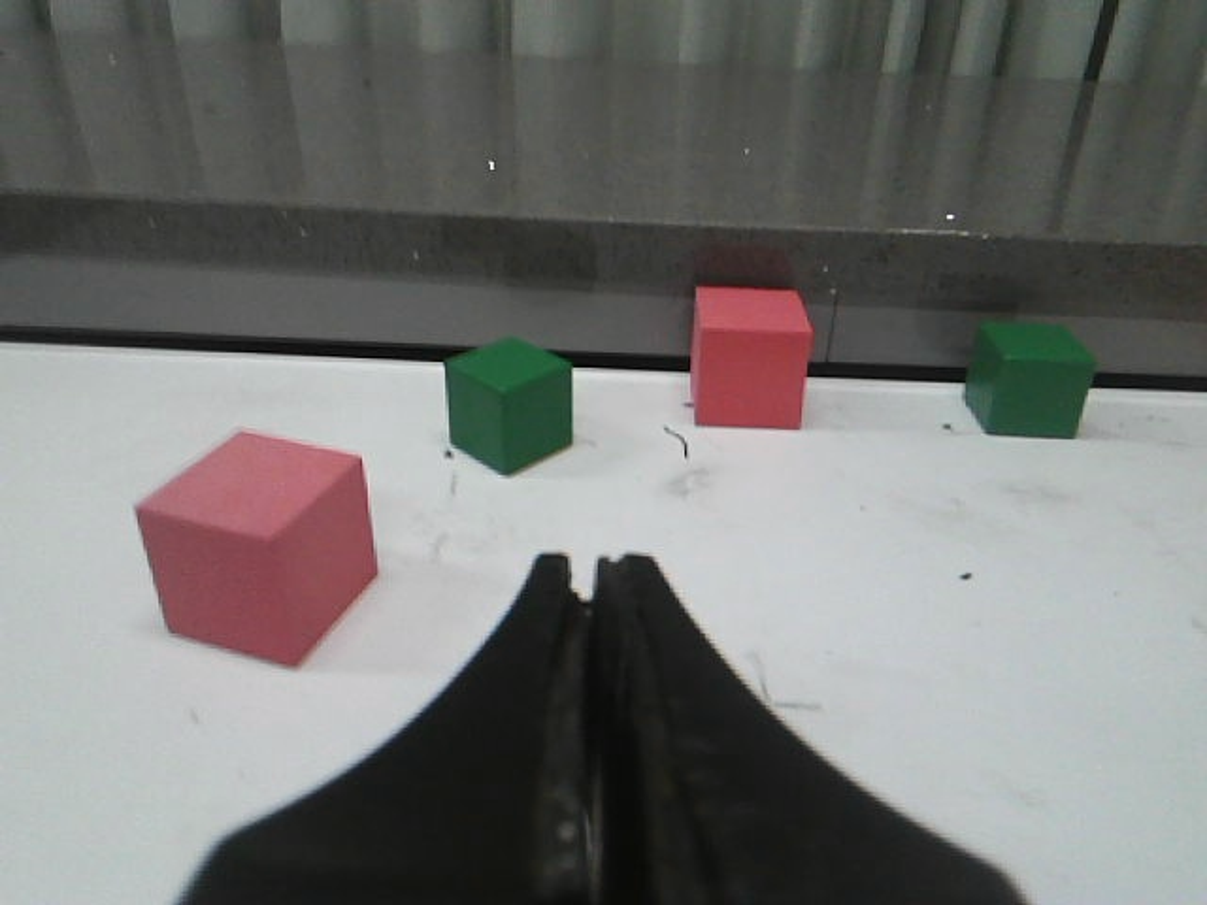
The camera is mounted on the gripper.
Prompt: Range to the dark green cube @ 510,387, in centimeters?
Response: 44.7 cm

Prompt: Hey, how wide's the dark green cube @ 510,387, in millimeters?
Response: 64 mm

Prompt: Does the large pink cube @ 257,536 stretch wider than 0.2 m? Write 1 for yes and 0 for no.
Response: 0

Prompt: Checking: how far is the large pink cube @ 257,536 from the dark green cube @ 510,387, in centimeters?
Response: 15.6 cm

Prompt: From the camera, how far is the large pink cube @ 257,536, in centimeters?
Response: 32.2 cm

